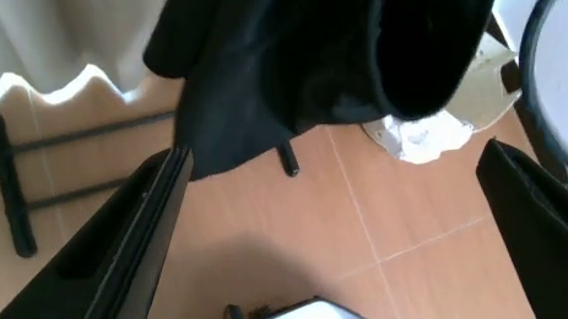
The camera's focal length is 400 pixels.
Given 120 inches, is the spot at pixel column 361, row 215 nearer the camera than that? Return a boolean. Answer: True
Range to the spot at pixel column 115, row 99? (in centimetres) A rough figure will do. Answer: Roughly 123 centimetres
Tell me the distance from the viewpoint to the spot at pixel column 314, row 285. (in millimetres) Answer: Roughly 1197 millimetres
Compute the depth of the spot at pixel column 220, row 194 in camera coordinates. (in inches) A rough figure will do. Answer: Roughly 48 inches
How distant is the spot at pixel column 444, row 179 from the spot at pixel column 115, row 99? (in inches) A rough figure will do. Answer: Roughly 44 inches
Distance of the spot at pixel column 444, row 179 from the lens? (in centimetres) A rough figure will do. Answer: Roughly 142 centimetres
